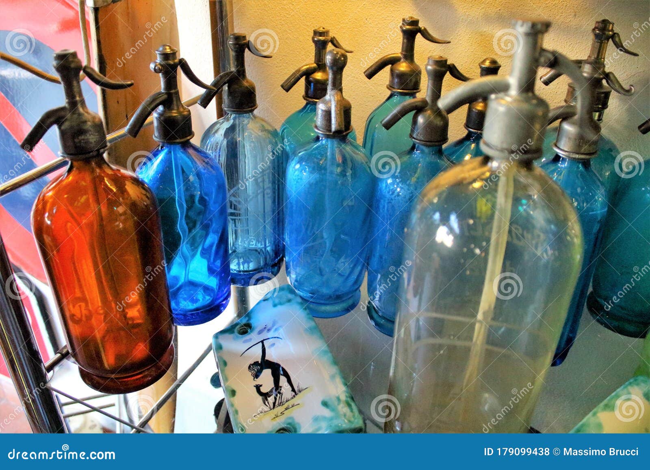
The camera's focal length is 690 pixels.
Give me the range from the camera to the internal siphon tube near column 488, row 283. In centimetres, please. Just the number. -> 52.1
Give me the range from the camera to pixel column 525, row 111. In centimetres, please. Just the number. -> 45.6
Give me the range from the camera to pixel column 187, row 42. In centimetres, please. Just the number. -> 79.8
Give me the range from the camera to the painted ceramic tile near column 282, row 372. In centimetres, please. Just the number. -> 60.7
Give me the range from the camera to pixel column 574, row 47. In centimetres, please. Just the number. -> 65.0
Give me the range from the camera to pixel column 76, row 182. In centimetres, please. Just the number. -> 52.8
